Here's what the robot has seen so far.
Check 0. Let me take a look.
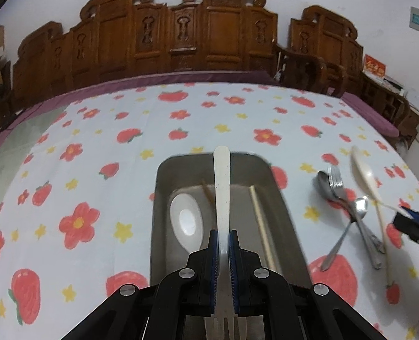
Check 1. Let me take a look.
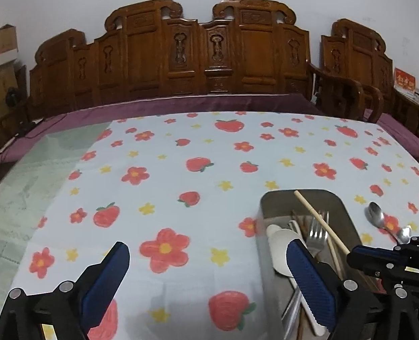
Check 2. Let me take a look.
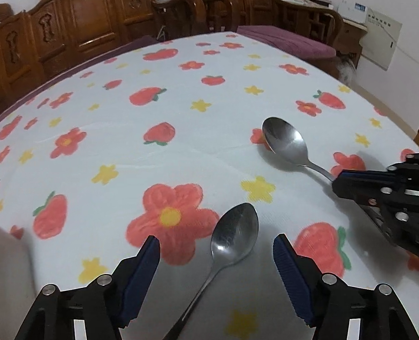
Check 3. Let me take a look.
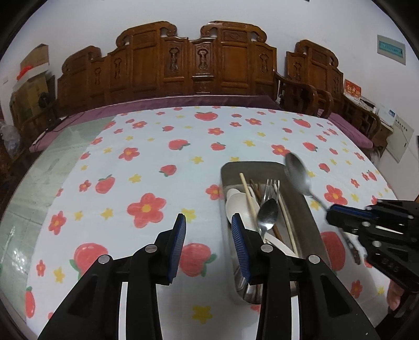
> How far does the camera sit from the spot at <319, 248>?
I'd say 157 millimetres.
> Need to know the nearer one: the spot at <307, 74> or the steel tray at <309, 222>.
The steel tray at <309, 222> is closest.
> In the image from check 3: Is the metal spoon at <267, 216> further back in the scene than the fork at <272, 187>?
no
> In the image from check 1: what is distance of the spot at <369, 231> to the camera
255 millimetres from the camera.
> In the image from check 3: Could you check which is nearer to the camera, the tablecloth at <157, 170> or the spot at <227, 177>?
The spot at <227, 177>, I think.
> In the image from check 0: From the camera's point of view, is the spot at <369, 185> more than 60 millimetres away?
yes
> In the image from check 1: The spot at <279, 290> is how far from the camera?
Somewhere near 202 millimetres.
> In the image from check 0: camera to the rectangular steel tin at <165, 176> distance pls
It's roughly 211 millimetres from the lens.
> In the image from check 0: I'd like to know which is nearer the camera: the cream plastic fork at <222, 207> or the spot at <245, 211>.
Looks like the cream plastic fork at <222, 207>.
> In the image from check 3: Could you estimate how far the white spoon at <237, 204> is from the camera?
Approximately 225 millimetres.
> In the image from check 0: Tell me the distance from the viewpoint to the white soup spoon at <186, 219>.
Close to 194 millimetres.
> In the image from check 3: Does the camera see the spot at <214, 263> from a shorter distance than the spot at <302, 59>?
yes
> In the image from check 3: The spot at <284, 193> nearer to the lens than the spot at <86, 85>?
yes
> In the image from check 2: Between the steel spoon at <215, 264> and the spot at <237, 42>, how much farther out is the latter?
Depth difference is 319 millimetres.
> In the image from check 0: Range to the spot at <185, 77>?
962 millimetres, roughly.
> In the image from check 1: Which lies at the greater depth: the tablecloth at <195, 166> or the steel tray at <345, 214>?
It's the tablecloth.
